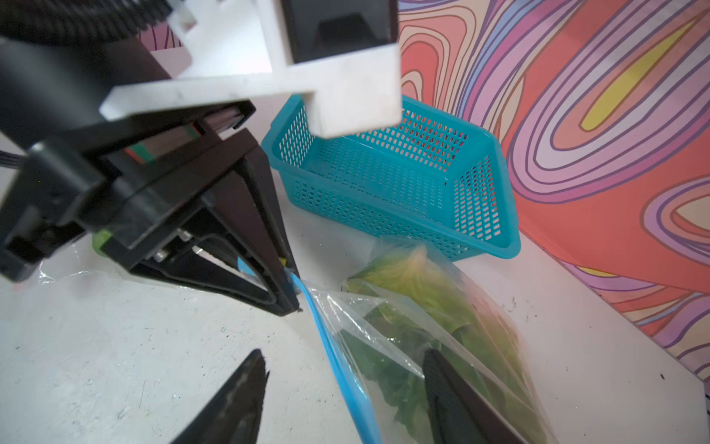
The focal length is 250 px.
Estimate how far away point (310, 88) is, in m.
0.07
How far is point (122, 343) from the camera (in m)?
0.26
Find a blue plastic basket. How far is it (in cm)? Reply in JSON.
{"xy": [415, 179], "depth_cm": 50.5}
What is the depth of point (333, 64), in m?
0.07
